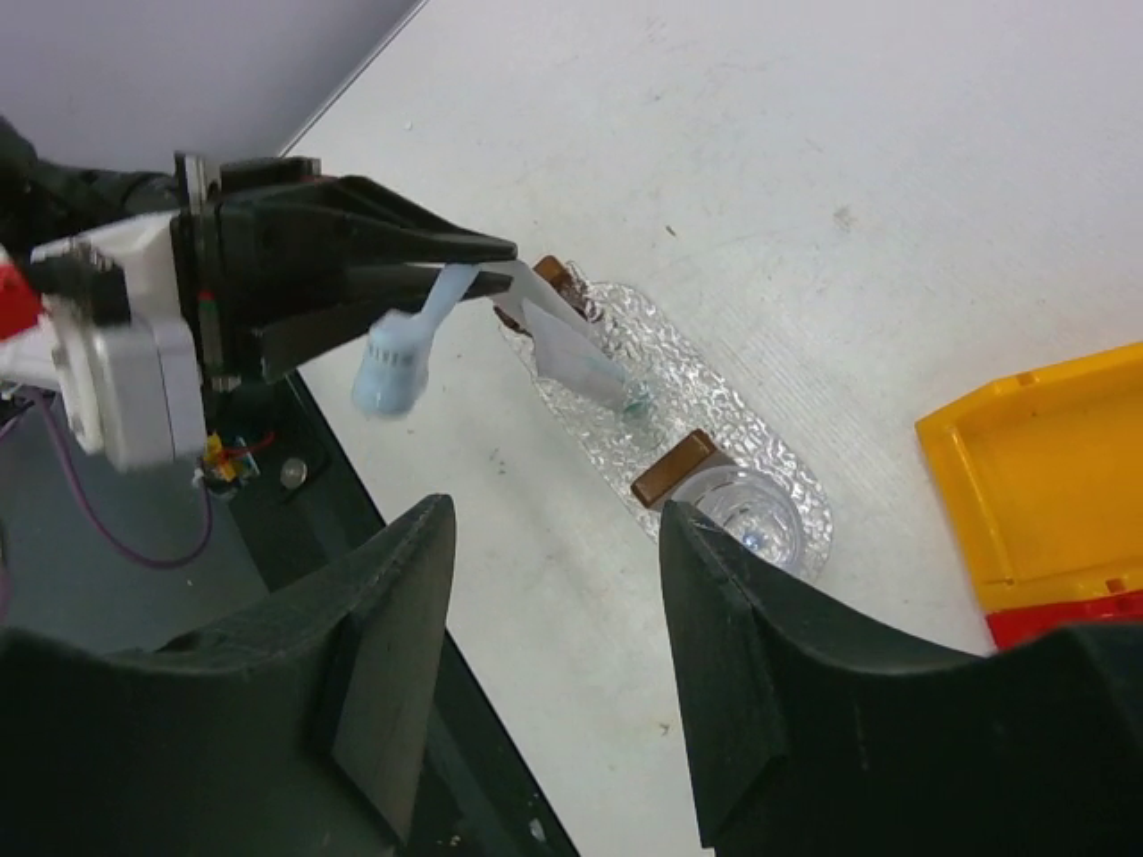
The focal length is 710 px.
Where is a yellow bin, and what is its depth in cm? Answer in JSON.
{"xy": [1033, 456], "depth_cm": 43.5}
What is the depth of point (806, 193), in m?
0.525
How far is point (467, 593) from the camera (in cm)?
57.5
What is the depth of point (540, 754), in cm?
52.7
